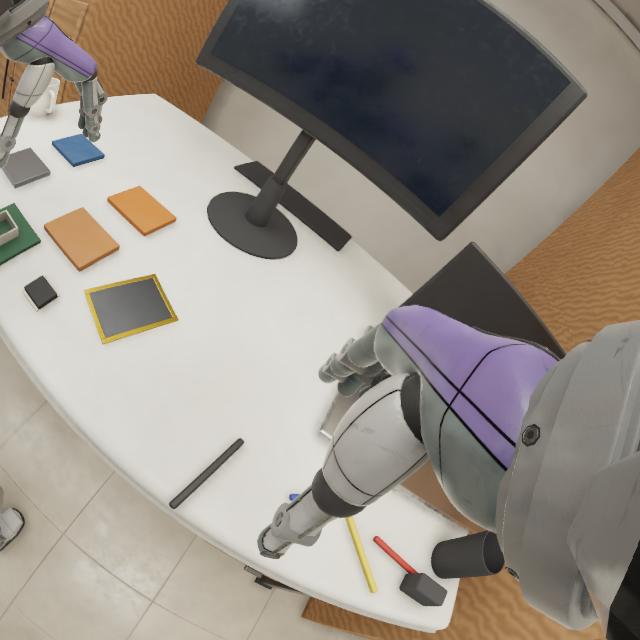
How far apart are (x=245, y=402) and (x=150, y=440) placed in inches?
6.11

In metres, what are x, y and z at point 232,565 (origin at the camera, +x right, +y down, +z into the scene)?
(-0.304, 0.853, 0.850)

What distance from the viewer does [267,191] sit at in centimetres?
64.5

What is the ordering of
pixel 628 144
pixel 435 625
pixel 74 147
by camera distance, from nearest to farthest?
pixel 435 625 → pixel 74 147 → pixel 628 144

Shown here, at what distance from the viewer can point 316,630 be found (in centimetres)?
80.5

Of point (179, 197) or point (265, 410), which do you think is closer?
point (265, 410)

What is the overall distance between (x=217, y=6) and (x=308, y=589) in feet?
6.79

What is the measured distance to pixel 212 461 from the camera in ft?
1.23

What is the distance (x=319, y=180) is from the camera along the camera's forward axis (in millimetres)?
1896

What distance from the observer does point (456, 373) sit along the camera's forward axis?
0.07m

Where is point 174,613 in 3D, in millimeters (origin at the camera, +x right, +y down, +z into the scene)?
(-466, 941, 635)

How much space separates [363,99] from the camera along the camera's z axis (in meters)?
0.47

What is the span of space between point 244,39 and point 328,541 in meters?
0.91

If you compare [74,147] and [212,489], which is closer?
[212,489]

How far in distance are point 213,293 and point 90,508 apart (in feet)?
2.83

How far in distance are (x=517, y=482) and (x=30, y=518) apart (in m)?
1.22

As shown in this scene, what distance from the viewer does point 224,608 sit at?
72.9 cm

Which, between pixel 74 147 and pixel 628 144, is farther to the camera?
pixel 628 144

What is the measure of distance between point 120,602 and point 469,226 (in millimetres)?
2368

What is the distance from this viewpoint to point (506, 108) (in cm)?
38.5

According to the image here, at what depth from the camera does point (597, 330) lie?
2.329 ft

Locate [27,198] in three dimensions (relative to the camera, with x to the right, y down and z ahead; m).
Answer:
(-0.555, -0.230, 0.392)

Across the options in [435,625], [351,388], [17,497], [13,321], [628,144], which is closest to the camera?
[351,388]
